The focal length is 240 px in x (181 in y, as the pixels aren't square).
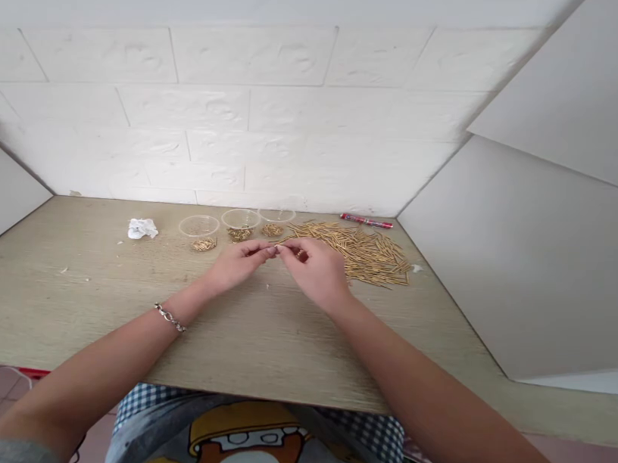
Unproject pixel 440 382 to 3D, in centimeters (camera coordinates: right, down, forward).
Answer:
(10.9, 17.7, 26.3)

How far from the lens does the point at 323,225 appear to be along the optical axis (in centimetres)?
52.5

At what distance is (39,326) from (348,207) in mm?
586

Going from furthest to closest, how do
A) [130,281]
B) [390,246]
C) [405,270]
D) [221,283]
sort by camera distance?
[390,246], [405,270], [130,281], [221,283]

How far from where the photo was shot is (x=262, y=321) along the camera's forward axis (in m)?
0.32

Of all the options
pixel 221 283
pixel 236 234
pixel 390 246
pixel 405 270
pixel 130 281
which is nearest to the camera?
pixel 221 283

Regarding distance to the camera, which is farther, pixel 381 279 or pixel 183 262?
pixel 381 279

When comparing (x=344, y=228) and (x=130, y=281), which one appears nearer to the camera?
(x=130, y=281)

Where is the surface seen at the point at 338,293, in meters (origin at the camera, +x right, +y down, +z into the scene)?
(0.028, 0.090, 0.288)

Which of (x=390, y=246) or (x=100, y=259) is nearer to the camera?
(x=100, y=259)

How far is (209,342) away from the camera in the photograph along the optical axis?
0.896ft

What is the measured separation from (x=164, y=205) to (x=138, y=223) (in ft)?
0.35

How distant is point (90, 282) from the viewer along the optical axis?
0.29 meters

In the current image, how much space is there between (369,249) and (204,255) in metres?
0.30

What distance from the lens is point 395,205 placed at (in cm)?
57.9

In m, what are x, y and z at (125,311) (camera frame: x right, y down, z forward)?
(-0.245, 0.147, 0.271)

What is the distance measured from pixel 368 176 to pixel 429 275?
242 millimetres

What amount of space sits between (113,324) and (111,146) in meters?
0.40

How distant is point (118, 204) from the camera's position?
444mm

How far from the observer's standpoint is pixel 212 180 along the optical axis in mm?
450

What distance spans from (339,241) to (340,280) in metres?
0.20

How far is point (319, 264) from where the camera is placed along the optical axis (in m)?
0.29

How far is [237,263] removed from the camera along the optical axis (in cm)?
29.0
